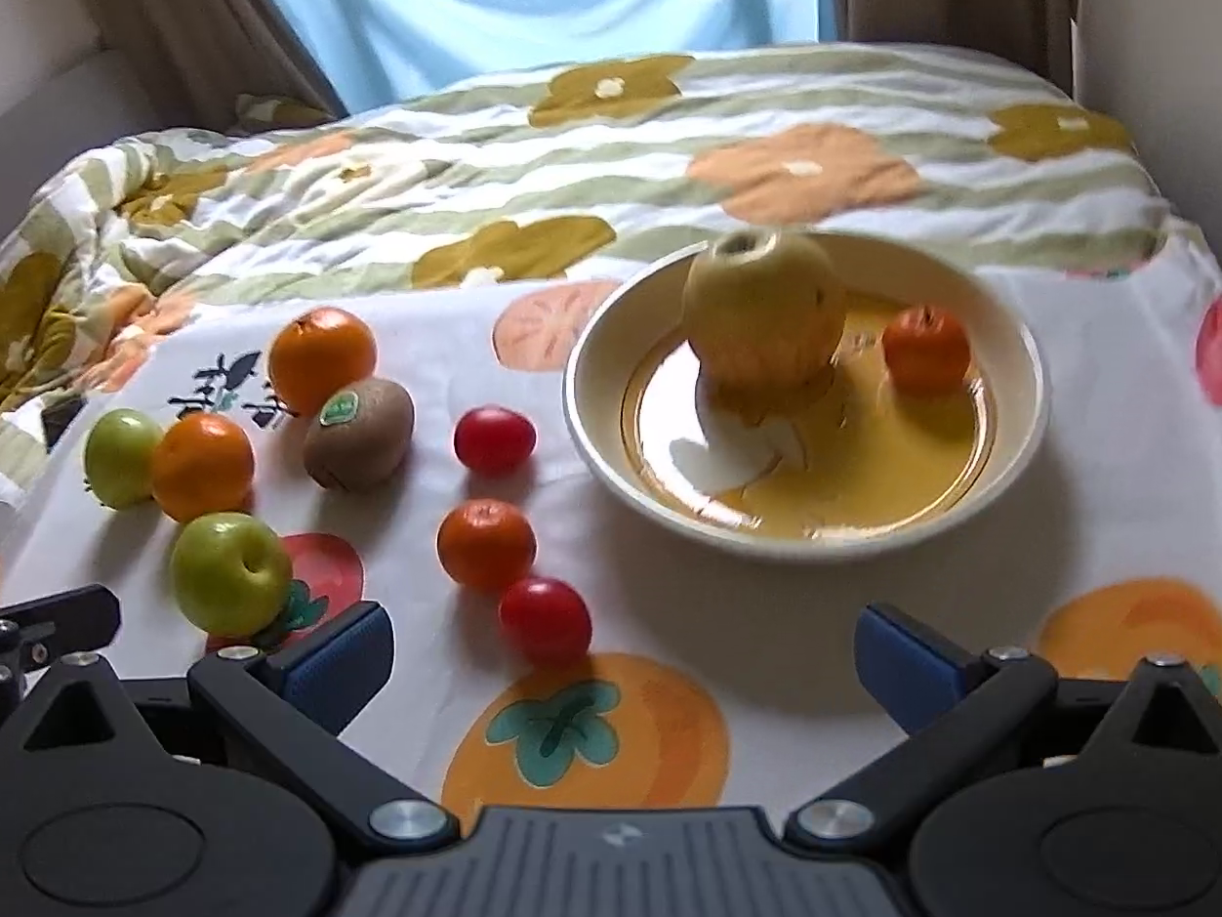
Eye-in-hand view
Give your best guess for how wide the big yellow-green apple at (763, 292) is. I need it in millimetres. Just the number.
69
